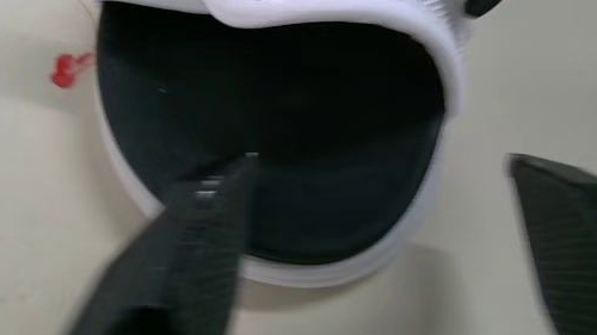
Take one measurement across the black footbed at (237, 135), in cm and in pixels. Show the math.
Real size ≈ 8.1 cm
Edge pixels: (110, 124), (432, 153)
Size in pixels = √((432 - 110)² + (153 - 124)²) = 323 px
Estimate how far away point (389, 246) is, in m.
0.115
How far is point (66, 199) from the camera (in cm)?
11.2
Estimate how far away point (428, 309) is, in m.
0.109
